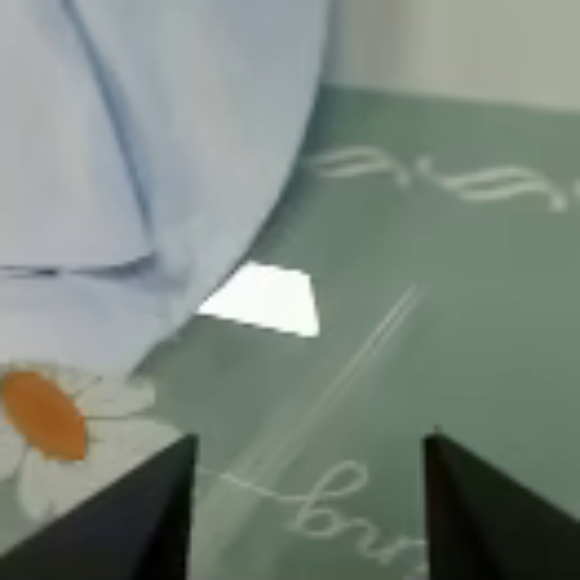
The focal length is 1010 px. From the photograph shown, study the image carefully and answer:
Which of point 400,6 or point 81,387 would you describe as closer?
point 400,6

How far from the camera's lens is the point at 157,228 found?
0.277 m

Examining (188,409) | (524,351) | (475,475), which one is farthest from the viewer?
(188,409)

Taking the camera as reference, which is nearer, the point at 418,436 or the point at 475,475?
the point at 475,475

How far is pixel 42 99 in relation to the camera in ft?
0.899

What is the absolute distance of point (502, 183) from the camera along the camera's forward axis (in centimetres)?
21.8

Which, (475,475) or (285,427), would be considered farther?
(285,427)

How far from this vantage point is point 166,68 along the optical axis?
249 millimetres

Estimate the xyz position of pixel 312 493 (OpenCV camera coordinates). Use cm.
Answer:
(0.7, 6.0, 30.3)

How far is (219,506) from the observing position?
1.083 feet

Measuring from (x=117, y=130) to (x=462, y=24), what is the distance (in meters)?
0.101

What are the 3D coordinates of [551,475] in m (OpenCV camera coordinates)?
(0.064, 0.046, 0.250)

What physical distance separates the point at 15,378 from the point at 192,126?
0.458 feet

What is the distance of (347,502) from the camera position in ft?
0.971

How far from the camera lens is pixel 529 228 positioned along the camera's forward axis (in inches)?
8.66

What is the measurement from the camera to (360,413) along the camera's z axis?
0.902 feet

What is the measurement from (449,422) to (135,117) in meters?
0.112

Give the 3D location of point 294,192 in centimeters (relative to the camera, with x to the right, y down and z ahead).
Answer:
(0.1, -2.4, 24.9)

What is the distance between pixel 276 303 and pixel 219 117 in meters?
0.053

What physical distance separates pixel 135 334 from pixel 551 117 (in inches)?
5.58

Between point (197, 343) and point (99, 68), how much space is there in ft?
0.272

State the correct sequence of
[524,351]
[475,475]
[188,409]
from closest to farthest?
[475,475] < [524,351] < [188,409]

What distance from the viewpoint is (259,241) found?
0.864 ft
